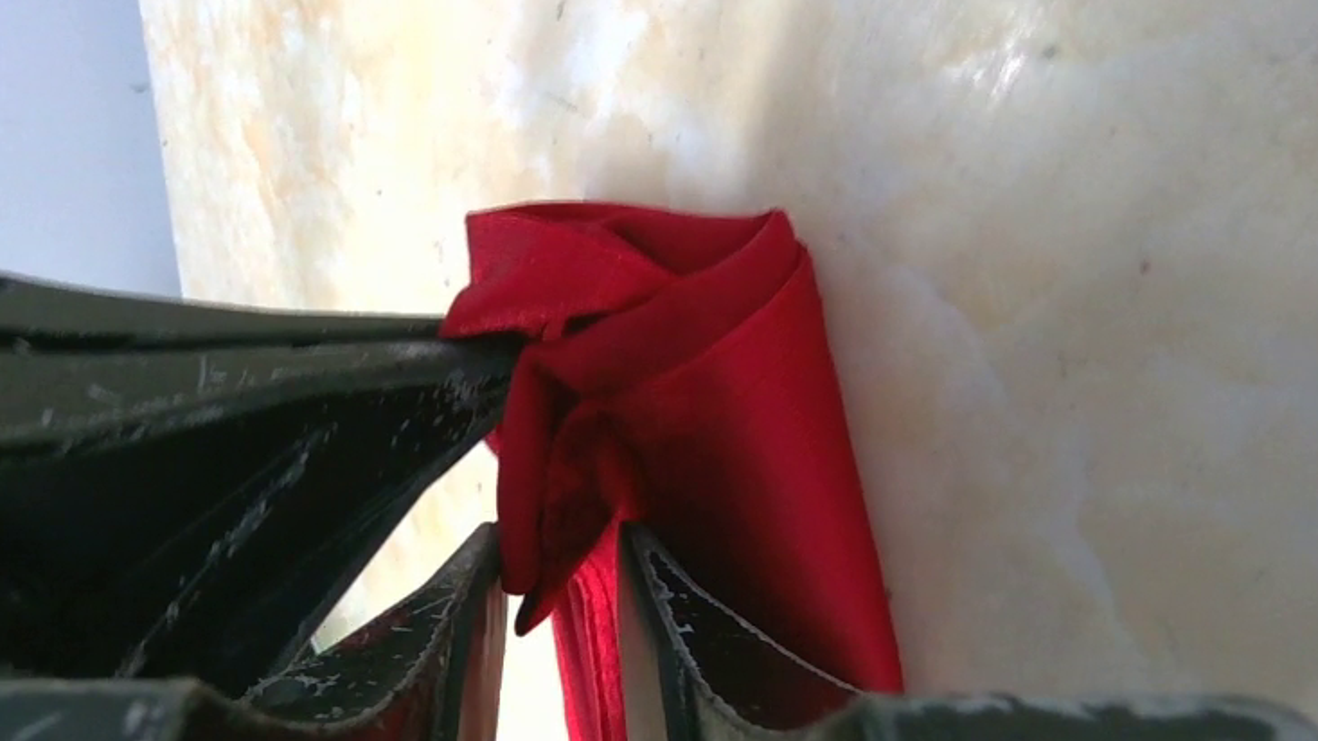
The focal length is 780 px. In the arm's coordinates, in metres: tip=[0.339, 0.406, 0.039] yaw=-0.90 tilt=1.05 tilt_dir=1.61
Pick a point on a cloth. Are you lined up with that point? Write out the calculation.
Cloth: at (675, 423)
Spot straight below the gripper: (562, 536)
Error right in the picture ≈ 0.035 m
Error up in the picture ≈ 0.034 m
Picture right, in the arm's axes = (cos(yaw), sin(yaw)) = (cos(-0.90), sin(-0.90)) = (0.622, -0.783)
Picture up, in the arm's axes = (-sin(yaw), cos(yaw)) = (0.783, 0.622)
Move = error right × picture right + error up × picture up = 0.035 × (0.622, -0.783) + 0.034 × (0.783, 0.622) = (0.048, -0.006) m
Goal = tip + move = (0.339, 0.406) + (0.048, -0.006) = (0.387, 0.400) m
Length of the move = √(0.048² + (-0.006)²) = 0.048 m
Lined up (within 0.02 m)? 0.048 ≥ 0.02, so no
